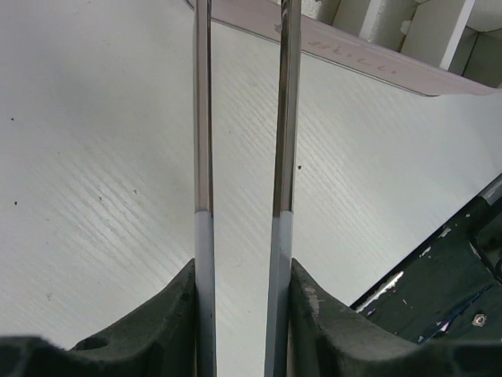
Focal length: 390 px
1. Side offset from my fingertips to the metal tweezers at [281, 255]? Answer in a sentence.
The off-center distance of the metal tweezers at [281, 255] from the gripper centerline is 1.1 cm right.
